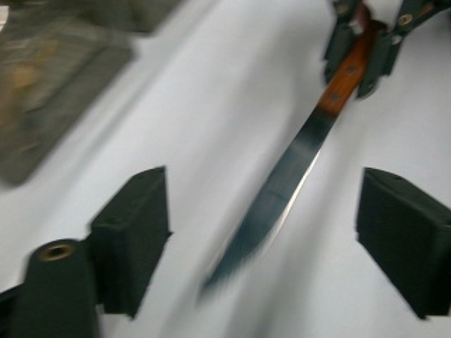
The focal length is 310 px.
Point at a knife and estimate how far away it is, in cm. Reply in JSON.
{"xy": [268, 210], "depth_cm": 17.4}
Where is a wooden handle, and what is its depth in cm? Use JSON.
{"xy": [350, 73], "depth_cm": 19.8}
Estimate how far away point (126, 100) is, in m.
0.231
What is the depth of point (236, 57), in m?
0.262
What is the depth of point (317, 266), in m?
0.162
